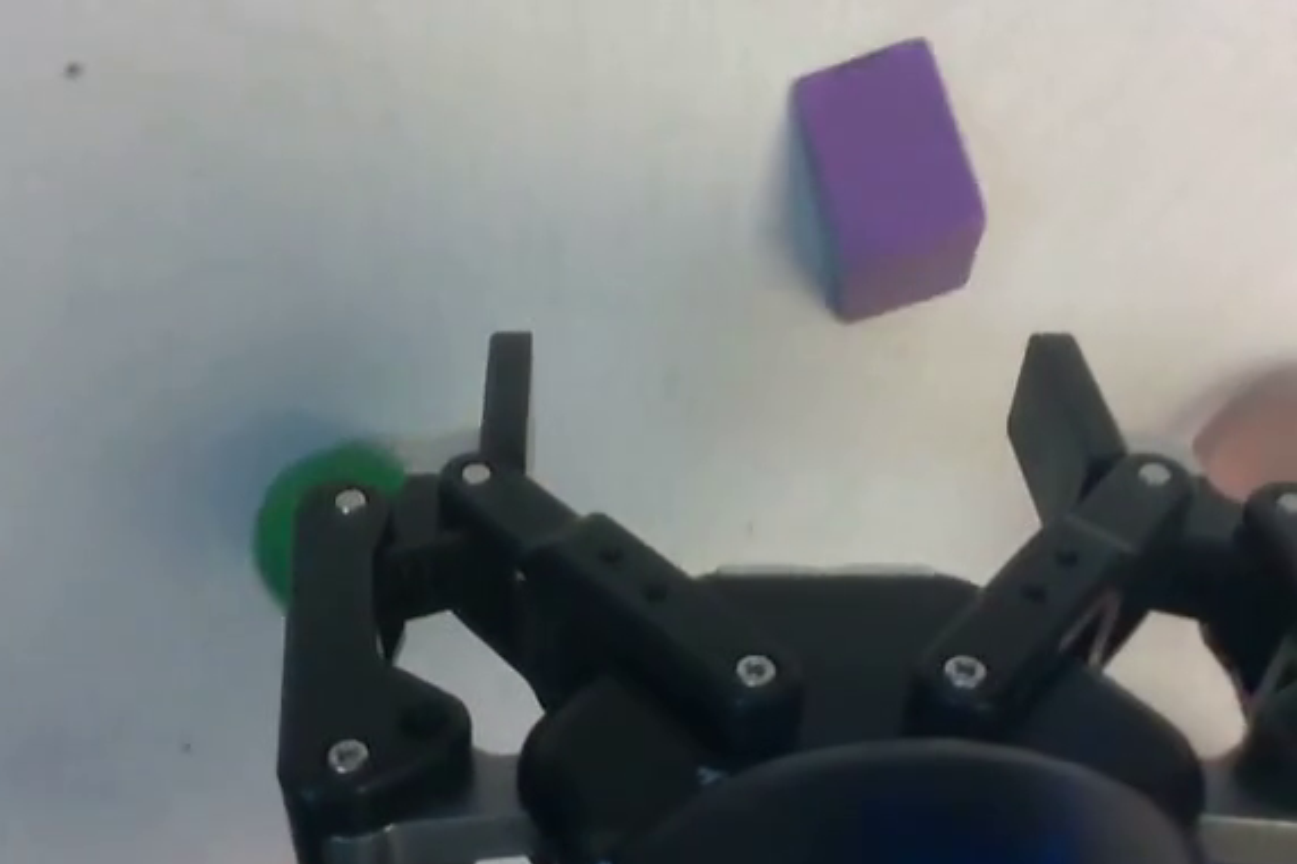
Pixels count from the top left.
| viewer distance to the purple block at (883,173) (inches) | 11 |
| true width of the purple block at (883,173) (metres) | 0.03 |
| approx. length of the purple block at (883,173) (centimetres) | 5 |
